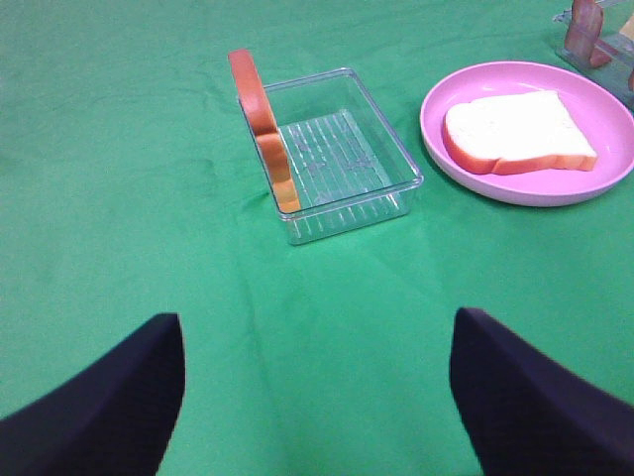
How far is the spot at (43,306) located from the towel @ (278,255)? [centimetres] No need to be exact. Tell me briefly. I can't see the towel here.
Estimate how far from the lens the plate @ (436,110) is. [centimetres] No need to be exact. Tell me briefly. Estimated at 54 centimetres.
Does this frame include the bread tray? Yes.
